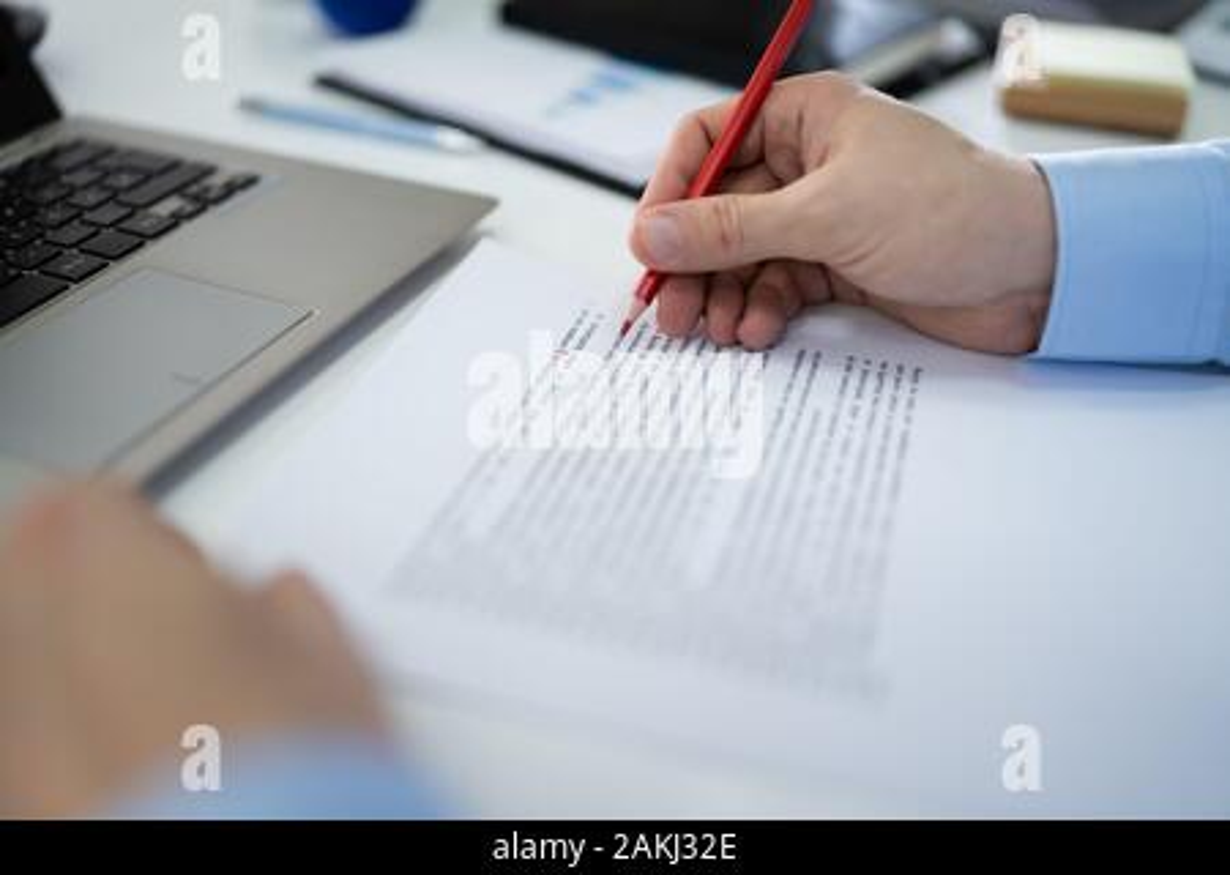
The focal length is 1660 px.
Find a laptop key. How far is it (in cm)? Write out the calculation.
Location: (165, 184)
Edges: (124, 203), (214, 168)
Span in the image = √((214 - 124)² + (203 - 168)²) = 97 px
Real span ≈ 4.0 cm
Depth = focal length · real span / span in the image = 1660 · 4.0 / 97 = 68.5 cm
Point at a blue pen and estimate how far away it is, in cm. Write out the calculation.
Location: (367, 127)
Edges: (241, 105), (485, 146)
Span in the image = √((485 - 241)² + (146 - 105)²) = 247 px
Real span ≈ 11.7 cm
Depth = focal length · real span / span in the image = 1660 · 11.7 / 247 = 78.6 cm
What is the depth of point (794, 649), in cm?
51.7
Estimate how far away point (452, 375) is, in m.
0.608
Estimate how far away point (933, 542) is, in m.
0.552
